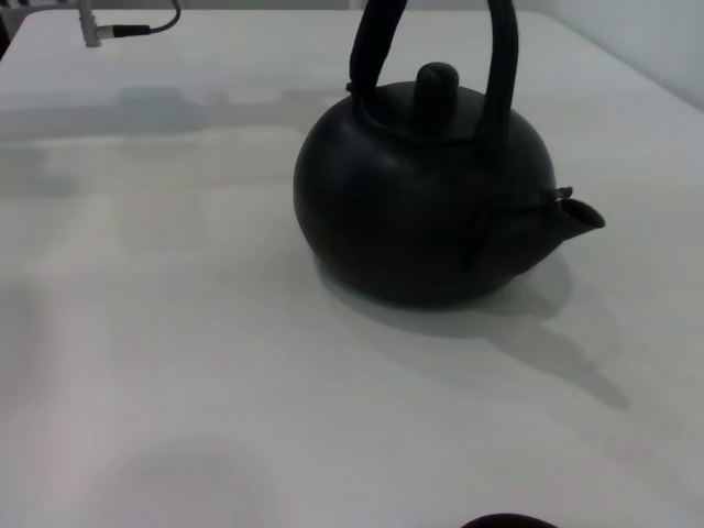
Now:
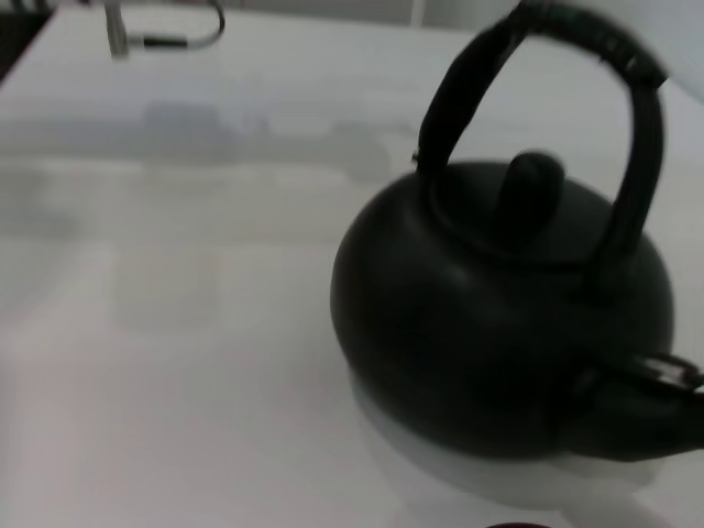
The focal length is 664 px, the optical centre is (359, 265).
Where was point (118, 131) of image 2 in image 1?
[98, 113]
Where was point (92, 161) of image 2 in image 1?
[80, 137]
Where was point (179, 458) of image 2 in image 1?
[189, 331]
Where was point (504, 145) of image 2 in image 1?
hidden
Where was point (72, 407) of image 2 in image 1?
[98, 307]
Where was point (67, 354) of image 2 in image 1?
[87, 274]
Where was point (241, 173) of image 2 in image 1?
[210, 136]
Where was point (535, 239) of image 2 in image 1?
[441, 128]
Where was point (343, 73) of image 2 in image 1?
[290, 51]
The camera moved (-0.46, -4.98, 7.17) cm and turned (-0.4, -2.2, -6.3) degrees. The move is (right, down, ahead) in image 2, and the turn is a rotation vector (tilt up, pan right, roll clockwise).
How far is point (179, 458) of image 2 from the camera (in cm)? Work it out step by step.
Match in image 1: (189, 331)
Lens distortion: small
Without the rotation = (189, 331) rotated by (0.4, 2.2, 6.3) degrees = (210, 308)
Shift in y = 308 - 458 = -150 px
Pixels from centre = 308 - 265 = 43 px
Depth = (focal length * move down - pixels from centre * move ahead) / shift = (664 * (-4.98) - 43 * 7.17) / (-150) = (-3306.72 - 308.31) / (-150) = -3615.03 / (-150) = 24.1 cm
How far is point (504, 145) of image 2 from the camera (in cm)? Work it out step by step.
Match in image 1: hidden, so can't triangulate
Depth ≈ 49.1 cm
